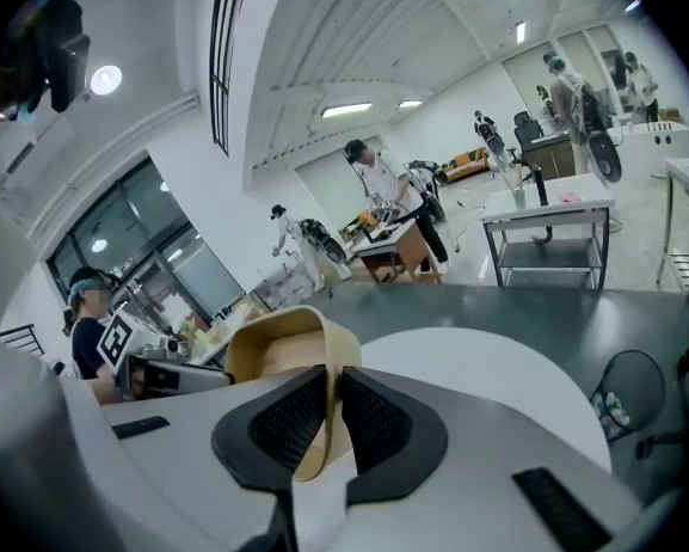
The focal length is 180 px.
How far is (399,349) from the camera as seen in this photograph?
0.31 meters

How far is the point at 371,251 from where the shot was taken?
1.72m

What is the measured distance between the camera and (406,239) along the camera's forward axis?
150.3cm

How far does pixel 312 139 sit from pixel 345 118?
0.89 meters

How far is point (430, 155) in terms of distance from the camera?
485.3 cm

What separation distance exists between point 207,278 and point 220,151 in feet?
8.42

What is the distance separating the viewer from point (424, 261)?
1.95 metres

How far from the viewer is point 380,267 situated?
197.6 centimetres

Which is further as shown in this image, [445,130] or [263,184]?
[445,130]

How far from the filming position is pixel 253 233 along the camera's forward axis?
321.7 centimetres

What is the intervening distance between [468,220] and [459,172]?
10.279 feet

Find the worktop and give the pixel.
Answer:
[499, 372]

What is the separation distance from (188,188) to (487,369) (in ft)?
13.98

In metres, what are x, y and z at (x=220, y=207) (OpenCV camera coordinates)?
(-2.335, -1.321, 2.871)

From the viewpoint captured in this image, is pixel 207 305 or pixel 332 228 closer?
pixel 207 305

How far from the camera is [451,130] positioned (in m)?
3.88

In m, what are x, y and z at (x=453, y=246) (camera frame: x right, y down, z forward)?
(1.438, -0.390, 2.193)

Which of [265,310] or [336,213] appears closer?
[265,310]
